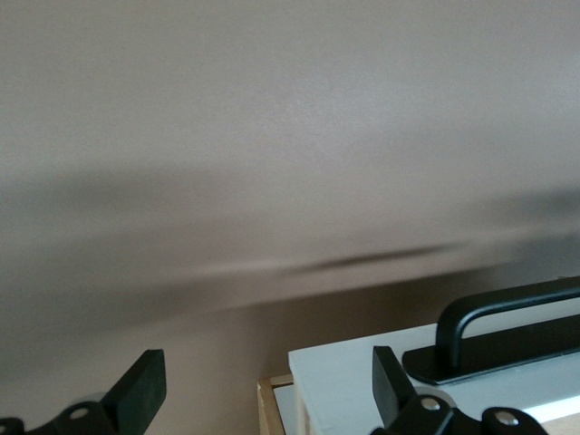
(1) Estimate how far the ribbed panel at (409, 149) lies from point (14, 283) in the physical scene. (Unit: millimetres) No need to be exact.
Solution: I'd need a view that shows the ribbed panel, and this one doesn't.
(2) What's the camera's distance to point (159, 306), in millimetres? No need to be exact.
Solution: Depth: 302 millimeters.
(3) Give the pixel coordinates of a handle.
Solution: (509, 300)
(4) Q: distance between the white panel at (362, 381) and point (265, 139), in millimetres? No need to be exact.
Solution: Best guess: 197 millimeters.
